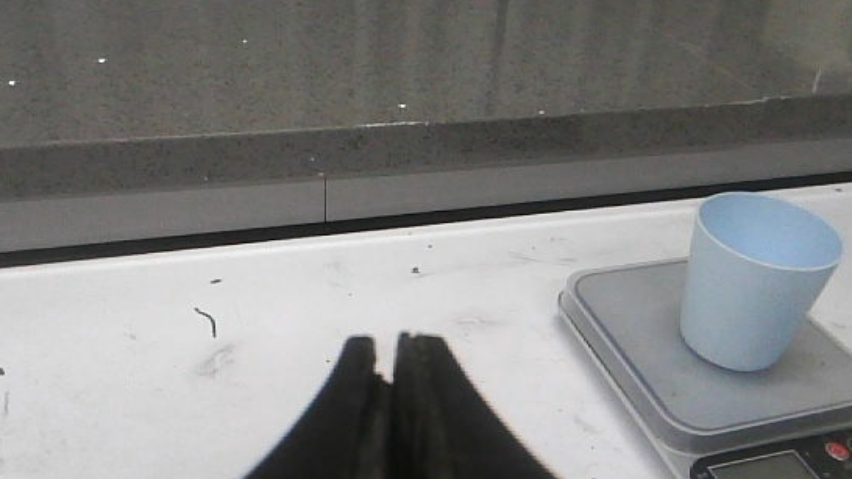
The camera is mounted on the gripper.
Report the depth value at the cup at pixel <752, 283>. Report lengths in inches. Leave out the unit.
15.7

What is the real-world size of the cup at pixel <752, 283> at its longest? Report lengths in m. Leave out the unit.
0.101

